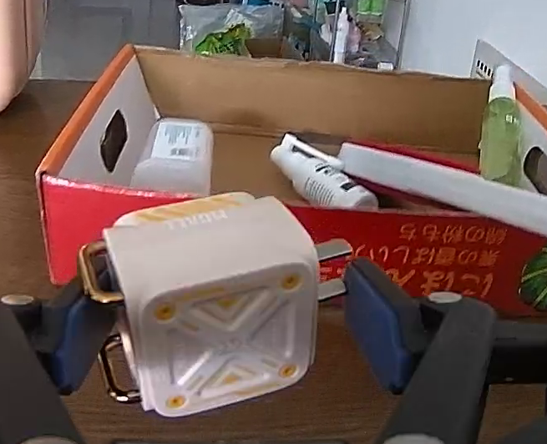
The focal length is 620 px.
**Is it the surface at (193, 9) or the surface at (7, 393) that's farther from the camera? Answer in JSON.**
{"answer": "surface at (193, 9)"}

**Depth to the surface at (120, 302), please. In inches, please. Roughly is fine. Answer in JSON.**
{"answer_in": 5}

**The surface at (378, 46) — depth, in inches? Roughly is fine. Answer in JSON.**
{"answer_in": 81}

**Which object, the surface at (474, 241) or the surface at (401, 36), has more distance to the camera? Answer in JSON.**
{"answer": "surface at (401, 36)"}

